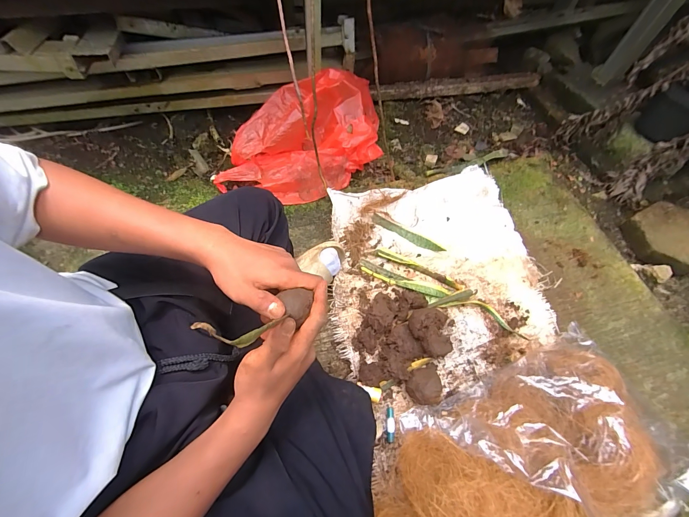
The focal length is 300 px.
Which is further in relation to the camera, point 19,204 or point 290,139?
point 290,139

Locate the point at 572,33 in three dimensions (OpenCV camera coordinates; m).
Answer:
(0.954, -0.940, 1.273)

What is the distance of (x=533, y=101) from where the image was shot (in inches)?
47.78

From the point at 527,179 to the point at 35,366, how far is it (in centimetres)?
114.0

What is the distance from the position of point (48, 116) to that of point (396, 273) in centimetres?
105.5

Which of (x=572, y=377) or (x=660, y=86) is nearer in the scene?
(x=572, y=377)

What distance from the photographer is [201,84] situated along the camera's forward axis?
886mm

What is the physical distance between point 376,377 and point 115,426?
0.431 metres

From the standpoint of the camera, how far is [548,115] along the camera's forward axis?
116.9 centimetres

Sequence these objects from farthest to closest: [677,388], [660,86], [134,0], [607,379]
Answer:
[660,86] → [134,0] → [677,388] → [607,379]

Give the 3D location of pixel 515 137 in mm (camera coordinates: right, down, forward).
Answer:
(616, -437, 1098)

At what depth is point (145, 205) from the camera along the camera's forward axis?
13.83 inches

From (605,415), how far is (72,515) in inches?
27.88

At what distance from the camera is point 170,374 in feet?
1.273

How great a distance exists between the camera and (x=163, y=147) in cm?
96.4

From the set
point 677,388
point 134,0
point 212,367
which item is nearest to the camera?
point 212,367

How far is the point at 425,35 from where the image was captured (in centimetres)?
108.7

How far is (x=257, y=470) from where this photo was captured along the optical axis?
35.1cm

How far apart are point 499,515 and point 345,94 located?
0.989 metres

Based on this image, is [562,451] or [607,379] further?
[607,379]

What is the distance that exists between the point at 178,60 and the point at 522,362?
112.8 cm

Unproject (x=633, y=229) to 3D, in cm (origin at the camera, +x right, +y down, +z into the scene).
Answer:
(81.9, -8.3, 86.4)

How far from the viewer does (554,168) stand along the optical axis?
1018 millimetres
